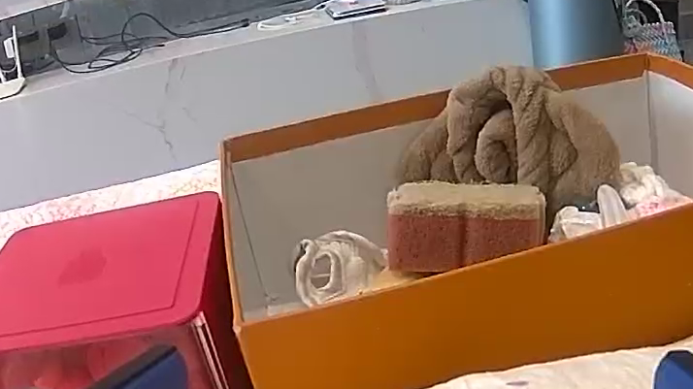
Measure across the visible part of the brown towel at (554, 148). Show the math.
Actual span ≈ 11.0 cm
Edges: (436, 119), (618, 164)
Span in pixels = √((618 - 436)² + (164 - 119)²) = 187 px
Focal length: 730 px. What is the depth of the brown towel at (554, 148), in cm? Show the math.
Depth = focal length · actual span / span in pixels = 730 · 11.0 / 187 = 42.9 cm
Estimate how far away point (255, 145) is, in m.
0.419
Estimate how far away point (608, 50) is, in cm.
175.5
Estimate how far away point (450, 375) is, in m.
0.257
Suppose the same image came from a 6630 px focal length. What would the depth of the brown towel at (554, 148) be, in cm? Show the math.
Depth = focal length · actual span / span in pixels = 6630 · 11.0 / 187 = 390.0 cm
